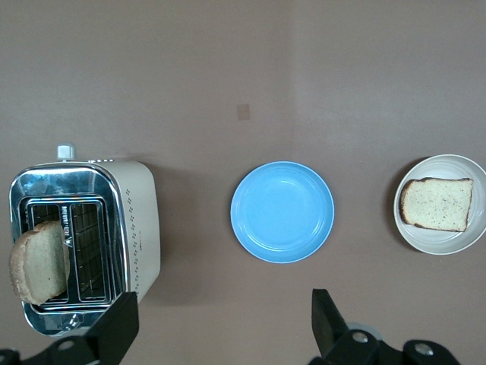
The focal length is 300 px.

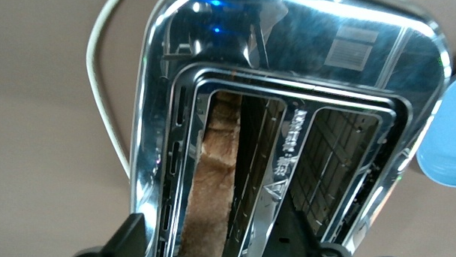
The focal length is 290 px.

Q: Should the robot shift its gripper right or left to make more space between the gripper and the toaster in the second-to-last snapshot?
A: Right
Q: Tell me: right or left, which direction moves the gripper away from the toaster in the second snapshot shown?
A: Left
